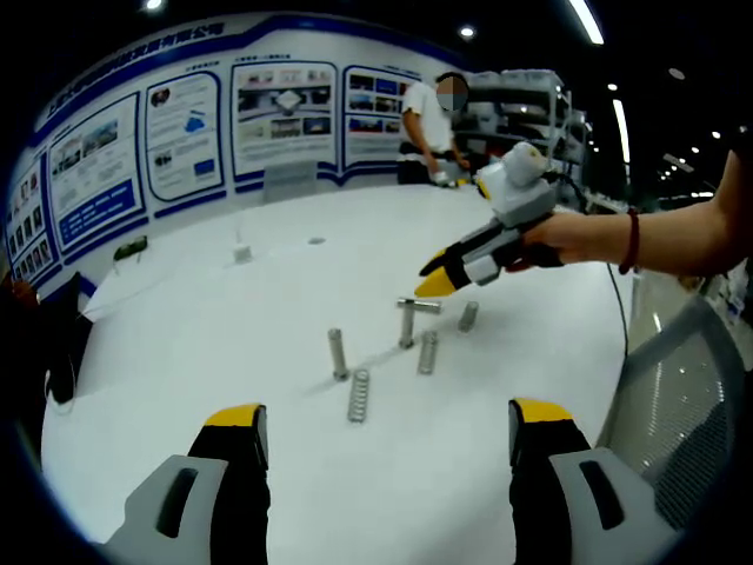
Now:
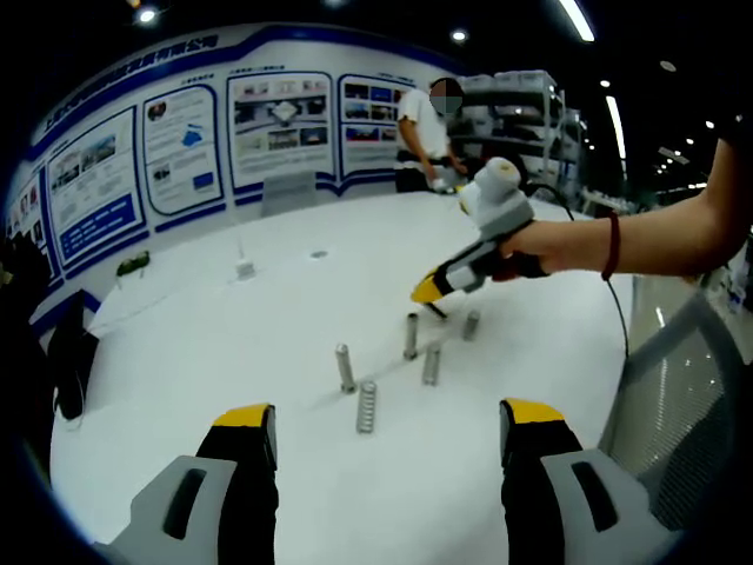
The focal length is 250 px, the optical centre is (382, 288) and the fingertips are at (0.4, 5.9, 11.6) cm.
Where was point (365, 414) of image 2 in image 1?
[357, 402]
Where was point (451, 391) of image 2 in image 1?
[447, 382]
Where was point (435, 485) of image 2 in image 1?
[429, 481]
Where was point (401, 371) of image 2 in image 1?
[396, 359]
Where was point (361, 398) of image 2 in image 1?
[354, 386]
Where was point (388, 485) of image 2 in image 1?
[380, 478]
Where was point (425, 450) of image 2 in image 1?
[419, 442]
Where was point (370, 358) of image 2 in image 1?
[364, 345]
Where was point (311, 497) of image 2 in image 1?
[300, 488]
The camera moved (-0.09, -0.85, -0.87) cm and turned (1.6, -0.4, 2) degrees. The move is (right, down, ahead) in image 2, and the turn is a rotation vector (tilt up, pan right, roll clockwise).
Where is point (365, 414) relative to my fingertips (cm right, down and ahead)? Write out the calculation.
Match in image 1: (357, 402)
Lens distortion: small
Corrected for the turn = (357, 402) rotated by (-1.6, 0.4, -2) degrees = (363, 411)
Parallax in y = 411 - 414 = -3 px, too small to triangulate
Estimated depth ≈ 21.3 cm
Right of the camera ≈ -1.6 cm
Down from the camera ≈ 11.8 cm
Offset = (right, down, depth) - fingertips = (-1.6, 11.8, 21.3) - (0.4, 5.9, 11.6) = (-2.0, 5.9, 9.7) cm
Between the fingers? no
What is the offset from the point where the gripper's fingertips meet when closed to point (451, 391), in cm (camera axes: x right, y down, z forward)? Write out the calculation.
Match in image 1: (447, 382)
Lens distortion: small
Corrected for the turn = (447, 382) rotated by (-1.6, 0.4, -2) degrees = (453, 388)
Parallax in y = 388 - 391 = -3 px, too small to triangulate
Estimated depth ≈ 23.6 cm
Right of the camera ≈ 7.1 cm
Down from the camera ≈ 10.6 cm
Offset = (right, down, depth) - fingertips = (7.1, 10.6, 23.6) - (0.4, 5.9, 11.6) = (6.7, 4.7, 12.0) cm
Between the fingers? no
